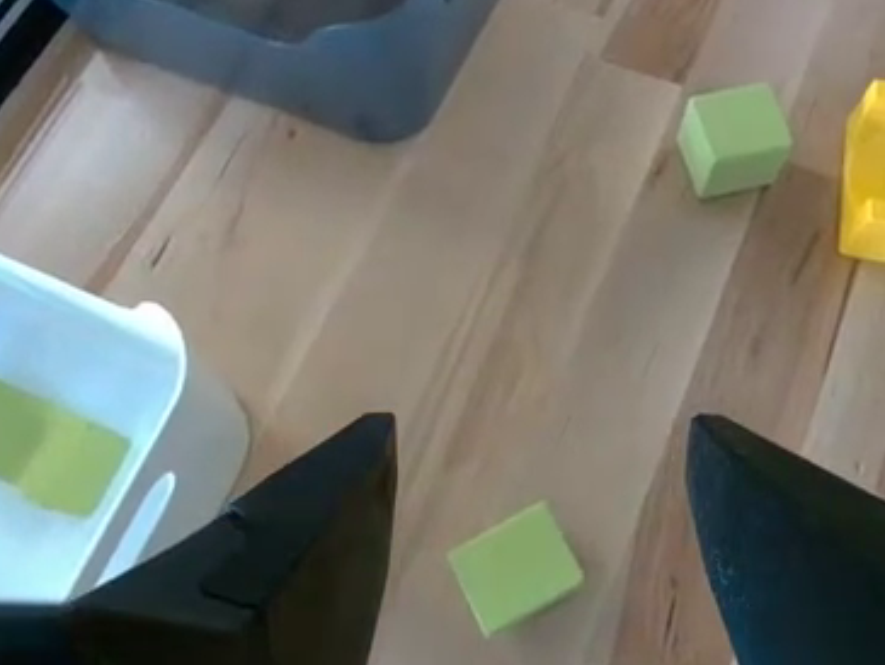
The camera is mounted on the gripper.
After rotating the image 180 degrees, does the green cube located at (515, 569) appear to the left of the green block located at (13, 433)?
yes
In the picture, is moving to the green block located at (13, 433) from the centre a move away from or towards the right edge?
away from
